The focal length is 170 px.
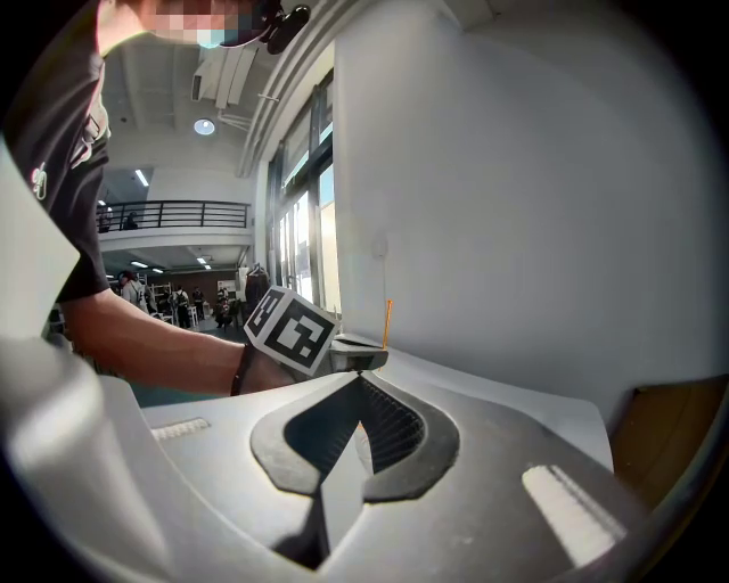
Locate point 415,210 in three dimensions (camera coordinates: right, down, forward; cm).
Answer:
(21.9, -35.0, 71.2)

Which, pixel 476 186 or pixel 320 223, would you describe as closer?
pixel 476 186

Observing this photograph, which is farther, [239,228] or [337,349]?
[239,228]

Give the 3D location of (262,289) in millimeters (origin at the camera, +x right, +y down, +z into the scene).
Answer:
(-1945, 17, 2978)

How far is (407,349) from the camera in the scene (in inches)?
31.39

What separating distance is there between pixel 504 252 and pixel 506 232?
65 mm

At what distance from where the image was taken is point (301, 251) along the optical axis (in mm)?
2297

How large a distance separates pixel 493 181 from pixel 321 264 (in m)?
1.779

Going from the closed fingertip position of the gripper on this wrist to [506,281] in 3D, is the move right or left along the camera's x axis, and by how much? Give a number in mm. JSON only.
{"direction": "right", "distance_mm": 472}

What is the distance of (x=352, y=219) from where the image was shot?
3.353 feet

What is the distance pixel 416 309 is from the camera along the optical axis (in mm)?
753

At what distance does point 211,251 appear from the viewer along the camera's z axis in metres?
4.402

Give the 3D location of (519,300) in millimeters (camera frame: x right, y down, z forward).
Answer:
(498, 36, 449)

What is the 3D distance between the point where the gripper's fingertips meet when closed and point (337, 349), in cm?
9.8

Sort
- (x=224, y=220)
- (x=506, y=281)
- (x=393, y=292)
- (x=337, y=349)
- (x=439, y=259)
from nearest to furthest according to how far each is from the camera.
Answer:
(x=337, y=349)
(x=506, y=281)
(x=439, y=259)
(x=393, y=292)
(x=224, y=220)

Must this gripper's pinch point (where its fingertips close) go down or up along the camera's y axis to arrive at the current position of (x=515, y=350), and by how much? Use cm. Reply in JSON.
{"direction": "down", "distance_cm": 15.3}

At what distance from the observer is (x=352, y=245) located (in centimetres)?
104.3

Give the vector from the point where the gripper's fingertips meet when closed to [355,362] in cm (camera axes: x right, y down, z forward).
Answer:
(-0.6, 4.2, 10.5)

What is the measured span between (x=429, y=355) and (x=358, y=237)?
745mm

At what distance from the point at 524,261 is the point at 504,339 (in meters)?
0.270

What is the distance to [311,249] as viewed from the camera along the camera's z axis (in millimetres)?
1978

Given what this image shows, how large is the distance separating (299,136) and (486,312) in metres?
3.965

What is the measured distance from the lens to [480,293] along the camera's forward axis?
548 millimetres

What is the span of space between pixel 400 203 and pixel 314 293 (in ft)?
5.001

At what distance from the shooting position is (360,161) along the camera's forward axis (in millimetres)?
930

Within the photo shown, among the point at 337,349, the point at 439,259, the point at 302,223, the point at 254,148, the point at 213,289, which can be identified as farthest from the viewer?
the point at 213,289

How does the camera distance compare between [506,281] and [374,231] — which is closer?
[506,281]
